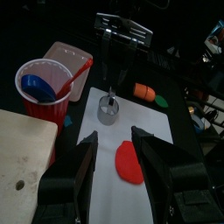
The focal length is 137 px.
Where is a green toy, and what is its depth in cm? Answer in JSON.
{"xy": [162, 102], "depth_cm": 47.9}
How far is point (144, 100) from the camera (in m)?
0.461
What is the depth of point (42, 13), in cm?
59.0
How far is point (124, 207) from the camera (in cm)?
26.7
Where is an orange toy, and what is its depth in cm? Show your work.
Position in the image: (144, 90)
Edges: (133, 88), (155, 96)
Size in the image = sqrt((155 - 133)^2 + (96 - 88)^2) = 23 px
True size: about 7.4 cm
Depth = focal length * true size / size in the image = 137 * 7.4 / 23 = 44.1 cm
